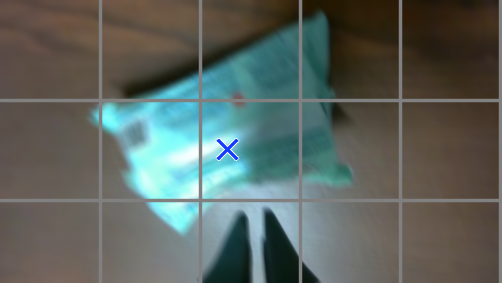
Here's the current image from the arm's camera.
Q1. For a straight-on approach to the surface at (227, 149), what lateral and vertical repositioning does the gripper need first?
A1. The move is 0.009 metres left and 0.019 metres up.

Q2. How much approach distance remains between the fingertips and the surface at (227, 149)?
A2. Around 0.031 metres to go.

